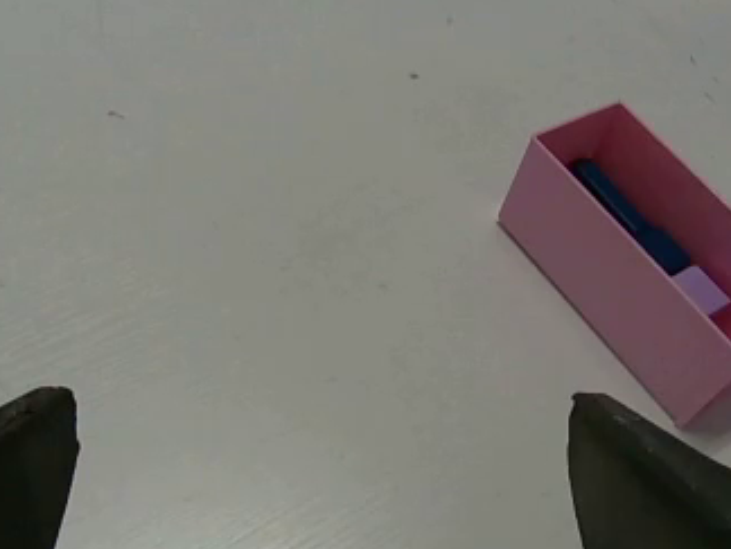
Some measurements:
Would a 9 cm advance of the TCP along its approach vector fall short of the pink tray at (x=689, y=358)?
A. No
B. Yes
B. Yes

Is the pink tray sitting left or right of the fingertips?
A. left
B. right
B. right

